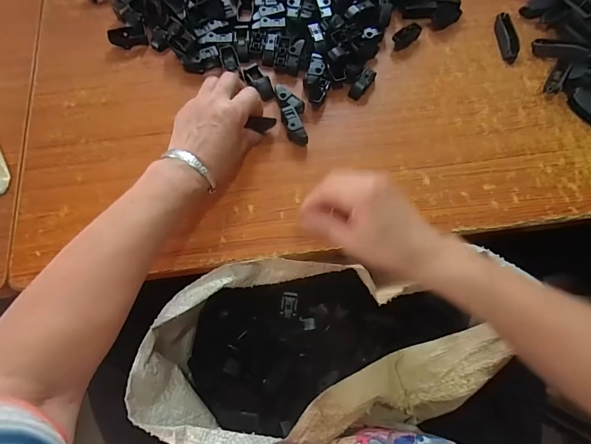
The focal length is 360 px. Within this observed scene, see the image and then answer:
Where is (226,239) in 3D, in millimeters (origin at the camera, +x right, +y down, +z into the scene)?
(-81, 21, 422)

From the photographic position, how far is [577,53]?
1.545 ft

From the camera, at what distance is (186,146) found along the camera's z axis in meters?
0.376

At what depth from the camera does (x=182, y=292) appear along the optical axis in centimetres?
38.1

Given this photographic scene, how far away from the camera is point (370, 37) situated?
19.34 inches

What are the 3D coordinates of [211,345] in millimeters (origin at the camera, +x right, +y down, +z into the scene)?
(-115, 168, 489)

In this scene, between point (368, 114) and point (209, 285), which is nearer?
point (209, 285)

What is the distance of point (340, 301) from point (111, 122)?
389 mm

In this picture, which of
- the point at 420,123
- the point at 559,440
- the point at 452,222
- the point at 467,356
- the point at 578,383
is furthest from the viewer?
the point at 559,440

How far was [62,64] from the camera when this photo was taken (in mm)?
500

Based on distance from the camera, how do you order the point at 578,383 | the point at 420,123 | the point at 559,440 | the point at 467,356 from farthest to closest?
the point at 559,440 > the point at 420,123 > the point at 467,356 > the point at 578,383

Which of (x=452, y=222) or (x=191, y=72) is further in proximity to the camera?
(x=191, y=72)

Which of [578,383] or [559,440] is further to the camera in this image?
[559,440]

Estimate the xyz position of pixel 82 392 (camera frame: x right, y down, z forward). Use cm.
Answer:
(-16.2, 12.9, 27.2)

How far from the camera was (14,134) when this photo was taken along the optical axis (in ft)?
1.520

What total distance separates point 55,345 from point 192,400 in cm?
19.8

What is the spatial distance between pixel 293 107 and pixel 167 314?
284mm

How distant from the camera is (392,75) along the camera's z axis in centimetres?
49.4

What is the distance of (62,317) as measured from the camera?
0.854 feet

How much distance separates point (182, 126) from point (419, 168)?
0.933 ft

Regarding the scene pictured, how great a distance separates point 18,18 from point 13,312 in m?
0.502

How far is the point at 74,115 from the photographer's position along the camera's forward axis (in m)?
0.472

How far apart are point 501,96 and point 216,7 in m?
0.404
